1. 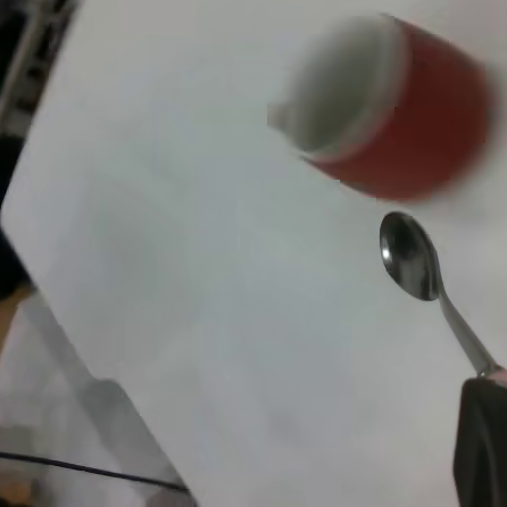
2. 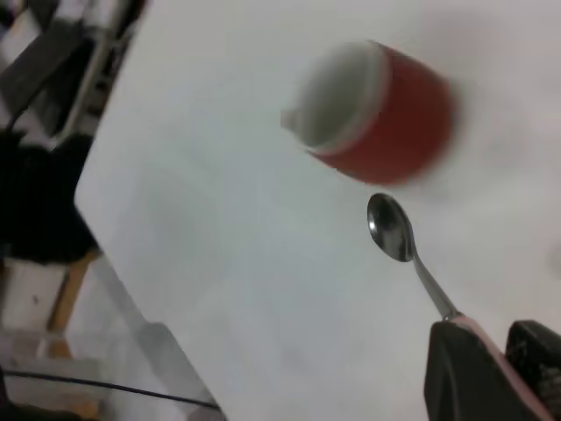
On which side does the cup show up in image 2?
Right
